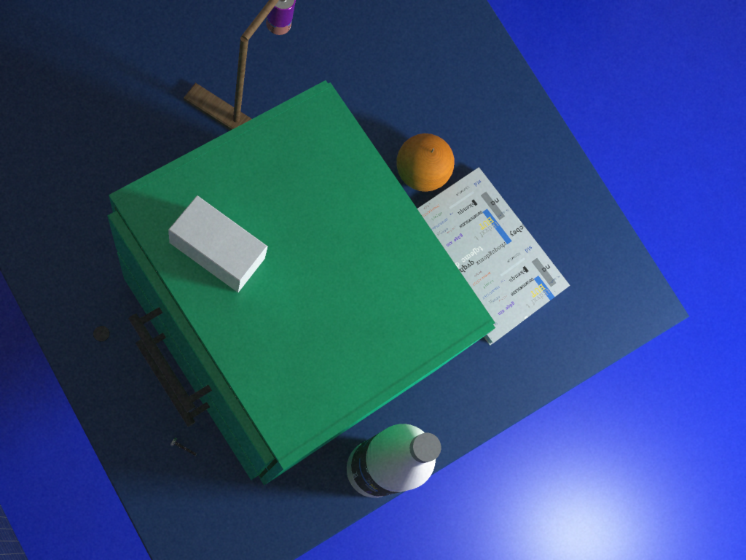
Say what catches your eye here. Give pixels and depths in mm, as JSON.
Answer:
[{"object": "coin", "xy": [101, 333], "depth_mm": 1241}, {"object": "bottle", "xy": [393, 461], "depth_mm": 1044}]

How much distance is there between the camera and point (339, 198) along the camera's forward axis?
1.054 metres

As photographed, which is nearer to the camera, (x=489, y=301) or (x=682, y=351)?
(x=489, y=301)

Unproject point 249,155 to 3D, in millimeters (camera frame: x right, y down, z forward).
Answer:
(-138, -139, 1048)

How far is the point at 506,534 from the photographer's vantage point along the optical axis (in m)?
1.900

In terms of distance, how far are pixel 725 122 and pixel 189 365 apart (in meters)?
1.640

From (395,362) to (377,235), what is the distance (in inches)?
5.74

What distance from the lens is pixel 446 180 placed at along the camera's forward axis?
134.5 centimetres

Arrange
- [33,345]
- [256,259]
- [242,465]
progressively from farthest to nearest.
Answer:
[33,345], [242,465], [256,259]

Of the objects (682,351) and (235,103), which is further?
(682,351)

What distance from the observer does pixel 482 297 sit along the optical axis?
1.337 m

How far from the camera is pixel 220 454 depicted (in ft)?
4.033

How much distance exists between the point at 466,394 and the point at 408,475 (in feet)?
0.939

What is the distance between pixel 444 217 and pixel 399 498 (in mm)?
744

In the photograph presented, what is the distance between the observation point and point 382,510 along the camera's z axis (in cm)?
186.8

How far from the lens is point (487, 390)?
1.319m

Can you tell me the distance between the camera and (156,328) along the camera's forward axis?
1.234 m

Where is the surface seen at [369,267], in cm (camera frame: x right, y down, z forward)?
(-0.4, -1.3, 103.8)
